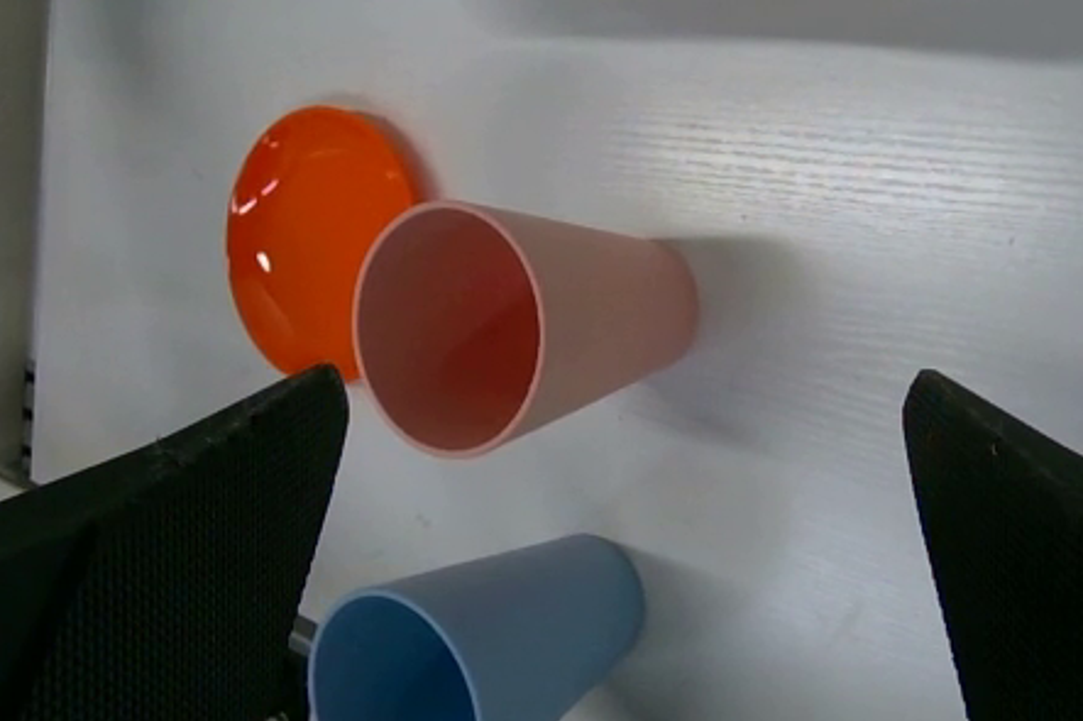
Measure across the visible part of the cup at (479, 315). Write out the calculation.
Physical span ≈ 12.4 cm
Opposite edges: (362, 370), (647, 239)
Span in the image = √((647 - 362)² + (370 - 239)²) = 314 px
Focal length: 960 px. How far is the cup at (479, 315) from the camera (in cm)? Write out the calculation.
Distance = focal length · physical span / span in the image = 960 · 12.4 / 314 = 37.9 cm
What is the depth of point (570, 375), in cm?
32.2
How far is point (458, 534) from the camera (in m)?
0.490
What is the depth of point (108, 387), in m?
0.650
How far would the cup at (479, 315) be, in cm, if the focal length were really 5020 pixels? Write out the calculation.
Distance = focal length · physical span / span in the image = 5020 · 12.4 / 314 = 198.2 cm
